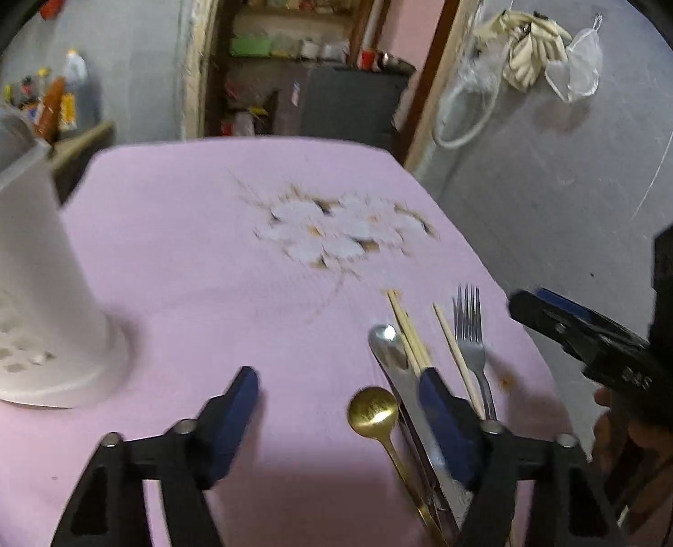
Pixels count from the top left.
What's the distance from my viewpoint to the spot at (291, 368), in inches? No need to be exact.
6 in
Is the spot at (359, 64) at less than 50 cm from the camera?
no
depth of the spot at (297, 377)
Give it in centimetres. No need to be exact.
14 cm
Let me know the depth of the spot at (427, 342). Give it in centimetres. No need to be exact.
18 cm
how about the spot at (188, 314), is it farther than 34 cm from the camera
no
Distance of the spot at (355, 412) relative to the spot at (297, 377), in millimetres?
37 mm
